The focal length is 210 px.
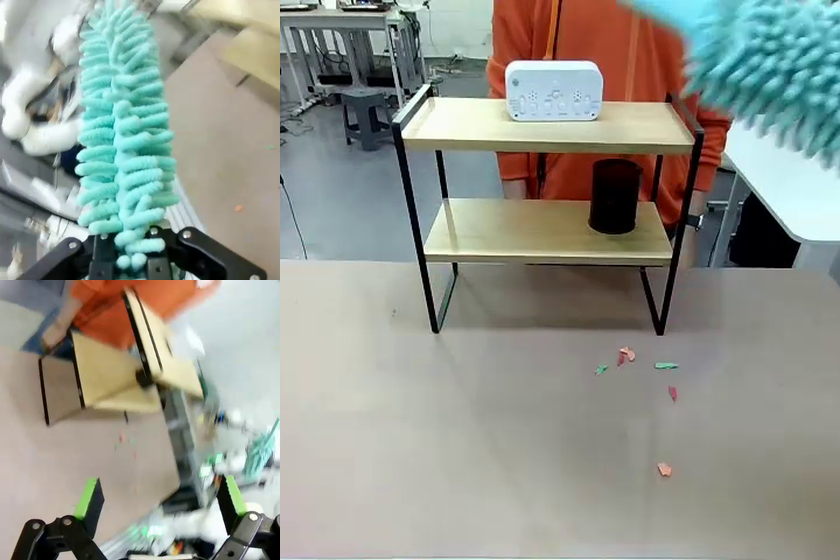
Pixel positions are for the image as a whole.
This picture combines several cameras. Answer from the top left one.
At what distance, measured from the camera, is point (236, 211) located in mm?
511

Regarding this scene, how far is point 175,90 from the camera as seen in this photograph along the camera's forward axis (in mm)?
977

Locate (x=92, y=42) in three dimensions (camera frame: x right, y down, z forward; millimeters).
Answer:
(-38, -81, 159)

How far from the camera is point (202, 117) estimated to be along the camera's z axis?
778 mm

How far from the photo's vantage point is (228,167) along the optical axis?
599mm

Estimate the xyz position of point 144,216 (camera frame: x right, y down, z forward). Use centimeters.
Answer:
(0.3, 4.4, 11.6)

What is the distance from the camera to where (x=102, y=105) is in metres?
0.14

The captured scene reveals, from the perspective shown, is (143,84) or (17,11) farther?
(17,11)

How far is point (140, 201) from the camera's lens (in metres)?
0.12

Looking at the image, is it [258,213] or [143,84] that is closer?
[143,84]

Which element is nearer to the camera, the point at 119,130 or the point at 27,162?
the point at 119,130

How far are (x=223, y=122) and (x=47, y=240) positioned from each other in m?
1.15

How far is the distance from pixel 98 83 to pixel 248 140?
0.57m

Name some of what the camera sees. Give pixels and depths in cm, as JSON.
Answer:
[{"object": "duster", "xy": [123, 146], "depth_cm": 13.0}]

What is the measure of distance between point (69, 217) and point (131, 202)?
1.773 ft

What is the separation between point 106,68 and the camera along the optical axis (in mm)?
147

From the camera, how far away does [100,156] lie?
13.6 centimetres

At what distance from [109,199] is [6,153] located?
3.75m
